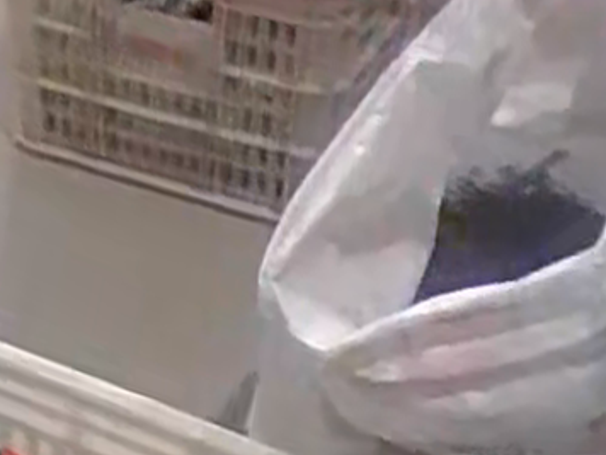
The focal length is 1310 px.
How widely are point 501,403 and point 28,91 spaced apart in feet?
2.824

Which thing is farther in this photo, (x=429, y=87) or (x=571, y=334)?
(x=429, y=87)

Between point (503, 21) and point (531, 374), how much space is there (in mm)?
331

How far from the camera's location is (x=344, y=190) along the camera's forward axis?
0.893 meters

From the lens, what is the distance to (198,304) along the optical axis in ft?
5.133

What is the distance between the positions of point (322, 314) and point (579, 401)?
6.26 inches

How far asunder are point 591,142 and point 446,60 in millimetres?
138

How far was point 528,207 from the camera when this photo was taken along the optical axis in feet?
3.762

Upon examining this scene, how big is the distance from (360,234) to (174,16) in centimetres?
52.8

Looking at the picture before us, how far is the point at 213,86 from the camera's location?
4.689 feet

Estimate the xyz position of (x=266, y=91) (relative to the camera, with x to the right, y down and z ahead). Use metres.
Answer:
(-0.040, -0.149, 1.420)

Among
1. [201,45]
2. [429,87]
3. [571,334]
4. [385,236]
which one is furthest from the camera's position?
[201,45]

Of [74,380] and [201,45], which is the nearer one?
[74,380]

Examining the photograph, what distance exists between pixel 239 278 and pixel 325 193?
69.3 cm

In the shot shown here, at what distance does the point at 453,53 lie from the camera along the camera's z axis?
3.330 feet

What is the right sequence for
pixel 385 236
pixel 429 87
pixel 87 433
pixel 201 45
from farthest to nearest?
pixel 201 45
pixel 429 87
pixel 385 236
pixel 87 433

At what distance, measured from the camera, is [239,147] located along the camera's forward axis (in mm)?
1440

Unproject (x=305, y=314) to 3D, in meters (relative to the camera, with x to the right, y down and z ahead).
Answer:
(0.001, 0.054, 0.814)

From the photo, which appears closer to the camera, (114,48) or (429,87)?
(429,87)

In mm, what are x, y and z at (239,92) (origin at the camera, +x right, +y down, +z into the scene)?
(-70, -148, 1432)

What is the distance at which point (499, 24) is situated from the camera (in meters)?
0.998

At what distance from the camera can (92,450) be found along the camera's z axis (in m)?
0.857

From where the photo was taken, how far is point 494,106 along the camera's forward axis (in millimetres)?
1051
